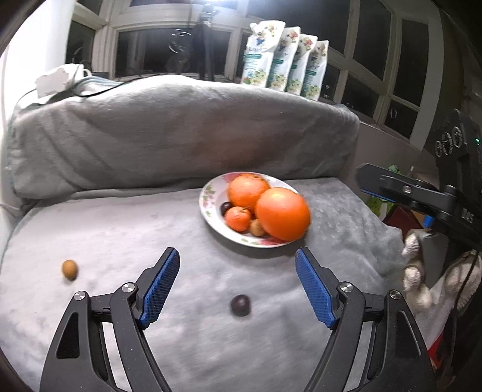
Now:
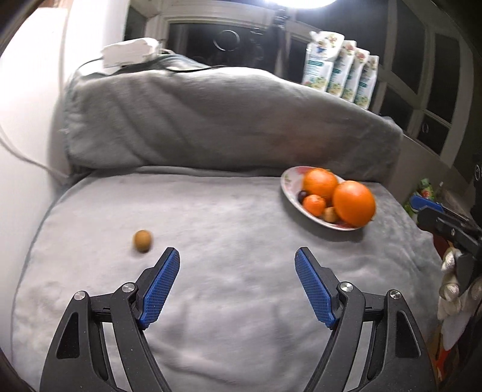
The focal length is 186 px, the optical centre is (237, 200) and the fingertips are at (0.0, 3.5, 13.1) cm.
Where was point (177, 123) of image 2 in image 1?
[93, 148]
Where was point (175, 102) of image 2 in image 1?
[89, 127]
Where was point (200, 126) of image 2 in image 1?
[113, 148]
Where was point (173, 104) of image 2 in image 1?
[87, 130]
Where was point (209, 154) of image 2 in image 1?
[129, 173]
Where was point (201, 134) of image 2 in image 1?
[116, 155]
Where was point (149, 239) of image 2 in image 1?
[75, 268]
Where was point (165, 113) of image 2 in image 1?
[81, 140]
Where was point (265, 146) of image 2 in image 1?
[183, 158]
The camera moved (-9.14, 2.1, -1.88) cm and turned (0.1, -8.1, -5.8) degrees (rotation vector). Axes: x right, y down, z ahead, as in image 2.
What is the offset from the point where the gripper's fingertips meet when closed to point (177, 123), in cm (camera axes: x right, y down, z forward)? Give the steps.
Match in image 1: (93, 148)
Lens distortion: too large to triangulate
Depth by eye ≈ 27.8 cm
Right of the camera ≈ -10.0 cm
Down from the camera ≈ -12.8 cm
Offset = (right, down, depth) - fingertips = (-10.0, -12.8, 27.8) - (0.0, 3.5, 13.1) = (-10.0, -16.3, 14.7) cm
If I closed now, would that point be between the fingertips? no
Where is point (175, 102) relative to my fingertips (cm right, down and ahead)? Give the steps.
Match in image 1: (89, 127)
Lens distortion: too large to triangulate
Depth by eye ≈ 25.6 cm
Right of the camera ≈ -10.0 cm
Down from the camera ≈ -15.7 cm
Offset = (right, down, depth) - fingertips = (-10.0, -15.7, 25.6) - (0.0, 3.5, 13.1) = (-10.0, -19.2, 12.5) cm
If I closed now, would that point be between the fingertips? no
